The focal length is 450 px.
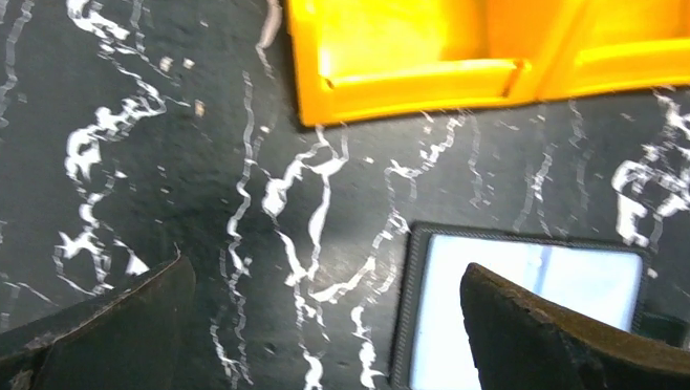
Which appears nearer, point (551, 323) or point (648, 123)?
point (551, 323)

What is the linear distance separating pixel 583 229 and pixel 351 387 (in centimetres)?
17.4

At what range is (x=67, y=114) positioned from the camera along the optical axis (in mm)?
238

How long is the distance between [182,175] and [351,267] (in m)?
0.11

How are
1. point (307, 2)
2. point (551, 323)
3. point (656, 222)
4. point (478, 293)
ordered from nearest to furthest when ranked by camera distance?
point (551, 323), point (478, 293), point (307, 2), point (656, 222)

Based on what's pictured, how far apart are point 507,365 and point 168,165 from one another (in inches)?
7.97

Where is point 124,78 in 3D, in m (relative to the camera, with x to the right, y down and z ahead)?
(-0.118, -0.062, 0.240)

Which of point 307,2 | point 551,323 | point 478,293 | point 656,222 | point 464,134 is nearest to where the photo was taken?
point 551,323

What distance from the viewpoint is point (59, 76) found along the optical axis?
23.6 cm

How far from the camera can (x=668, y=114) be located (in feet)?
0.93

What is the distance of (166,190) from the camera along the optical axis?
0.25 m

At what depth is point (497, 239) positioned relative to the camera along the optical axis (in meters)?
0.27

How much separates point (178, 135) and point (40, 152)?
0.07 meters

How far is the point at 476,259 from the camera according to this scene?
0.27 meters

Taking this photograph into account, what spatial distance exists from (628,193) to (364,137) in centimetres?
17.0

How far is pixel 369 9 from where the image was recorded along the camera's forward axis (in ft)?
0.82

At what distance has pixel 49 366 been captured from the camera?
0.237 ft

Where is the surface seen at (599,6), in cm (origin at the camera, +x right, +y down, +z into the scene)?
(10.5, -7.8, 19.3)

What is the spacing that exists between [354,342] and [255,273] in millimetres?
74

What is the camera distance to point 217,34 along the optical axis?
0.24 metres

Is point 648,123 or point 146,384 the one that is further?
point 648,123

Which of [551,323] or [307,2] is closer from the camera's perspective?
[551,323]

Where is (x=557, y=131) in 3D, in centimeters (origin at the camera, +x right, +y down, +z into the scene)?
(12.6, -3.8, 27.5)
